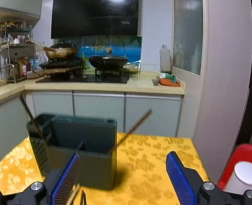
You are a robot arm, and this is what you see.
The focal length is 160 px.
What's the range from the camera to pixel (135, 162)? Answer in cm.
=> 45.5 cm
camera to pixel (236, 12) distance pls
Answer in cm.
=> 57.5 cm
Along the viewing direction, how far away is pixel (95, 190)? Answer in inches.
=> 13.4 in
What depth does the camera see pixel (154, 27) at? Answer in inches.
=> 55.2 in
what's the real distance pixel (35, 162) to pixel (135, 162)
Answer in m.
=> 0.320 m
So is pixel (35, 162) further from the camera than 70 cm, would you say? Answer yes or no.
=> no
